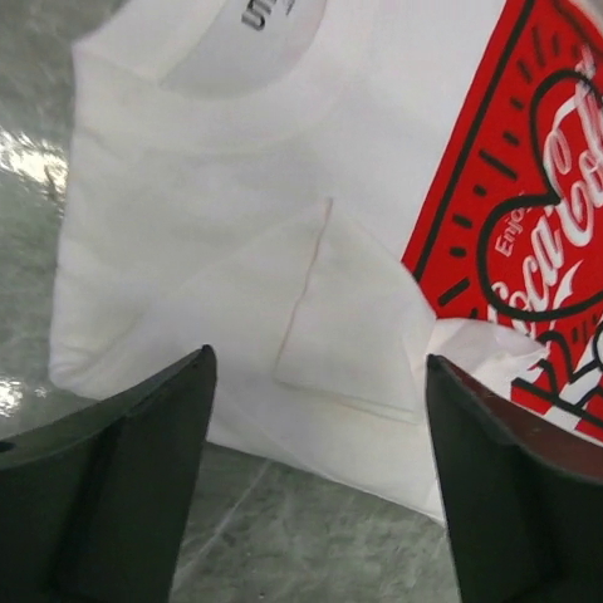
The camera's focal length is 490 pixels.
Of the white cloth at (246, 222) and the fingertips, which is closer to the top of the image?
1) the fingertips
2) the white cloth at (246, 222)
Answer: 2) the white cloth at (246, 222)
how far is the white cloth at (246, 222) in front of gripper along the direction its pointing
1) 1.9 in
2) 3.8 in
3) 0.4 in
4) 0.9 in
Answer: 2) 3.8 in
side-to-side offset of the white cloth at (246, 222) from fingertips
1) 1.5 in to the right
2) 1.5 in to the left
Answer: 2) 1.5 in to the left
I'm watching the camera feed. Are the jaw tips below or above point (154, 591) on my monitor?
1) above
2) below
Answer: 1) above
